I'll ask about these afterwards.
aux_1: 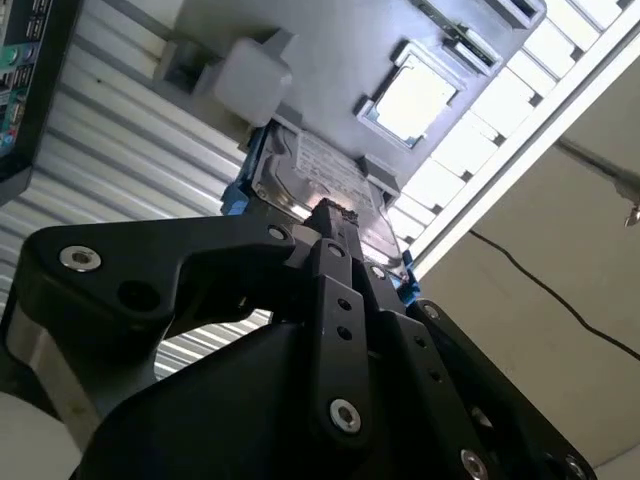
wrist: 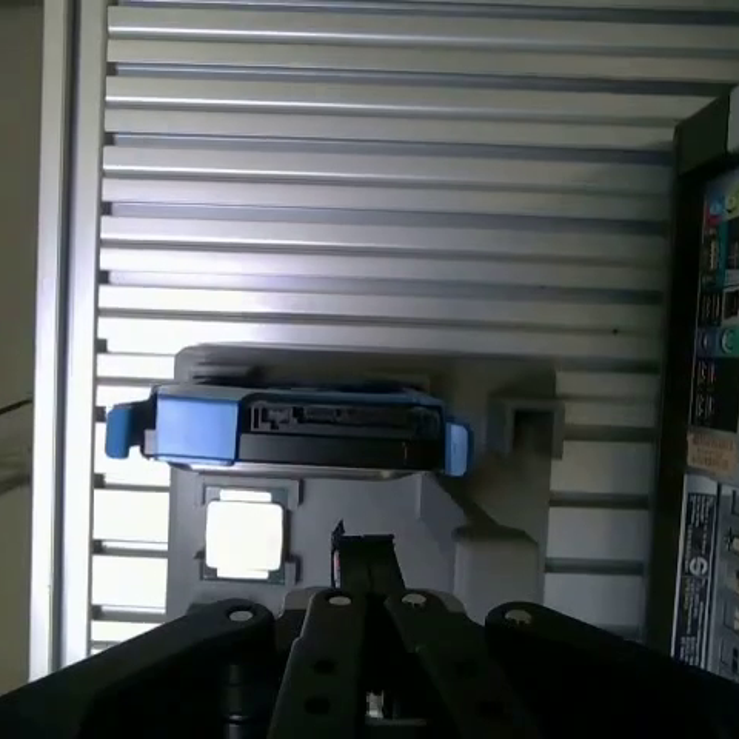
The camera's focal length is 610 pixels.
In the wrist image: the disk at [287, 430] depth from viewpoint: 20 centimetres
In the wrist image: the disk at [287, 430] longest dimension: 11 centimetres
